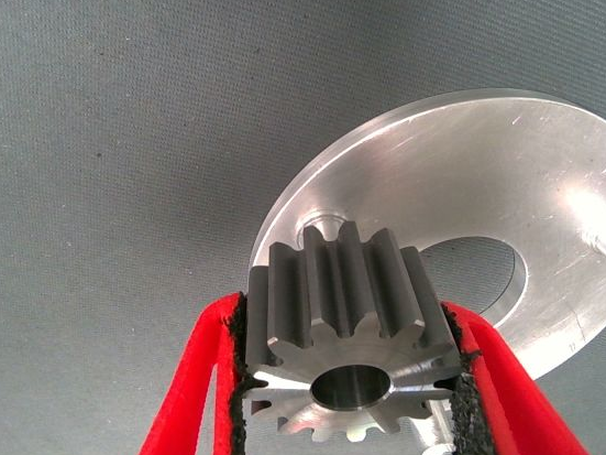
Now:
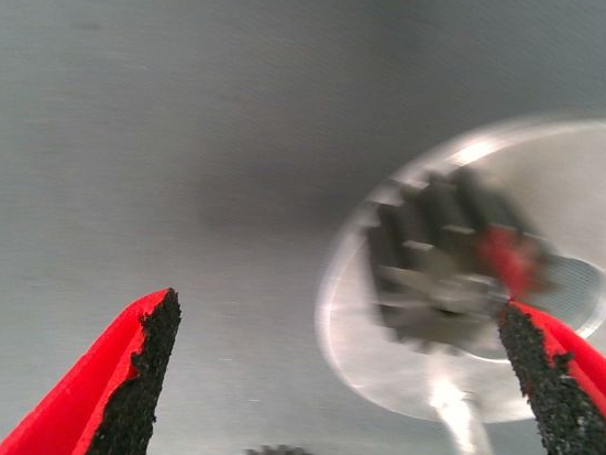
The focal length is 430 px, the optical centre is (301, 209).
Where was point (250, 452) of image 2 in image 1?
out of view
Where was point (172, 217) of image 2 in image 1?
[85, 271]
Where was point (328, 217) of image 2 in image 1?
[228, 243]
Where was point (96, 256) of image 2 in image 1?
[30, 319]
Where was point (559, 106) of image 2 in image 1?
[406, 98]
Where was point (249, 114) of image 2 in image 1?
[118, 166]
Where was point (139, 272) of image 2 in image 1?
[74, 327]
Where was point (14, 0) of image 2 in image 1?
out of view
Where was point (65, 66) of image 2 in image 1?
out of view
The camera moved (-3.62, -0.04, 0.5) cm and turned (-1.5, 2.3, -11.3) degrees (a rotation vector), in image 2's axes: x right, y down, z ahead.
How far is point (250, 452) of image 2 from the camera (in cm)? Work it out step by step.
In image 1: out of view, so can't triangulate
Depth by eye ~ 20.1 cm
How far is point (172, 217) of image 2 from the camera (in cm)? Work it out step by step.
In image 1: (85, 271)
Lens distortion: small
With the camera's turn undone = (85, 271) rotated by (1.5, -2.3, 11.3) degrees = (56, 215)
Shift in x = 56 - 172 = -116 px
Pixels from centre = 56 - 301 = -245 px
Depth = (focal length * move right - pixels from centre * move ahead) / shift = (430 * (-3.62) - (-245) * 0.5) / (-116) = (-1556.6 - (-122.5)) / (-116) = -1434.1 / (-116) = 12.4 cm
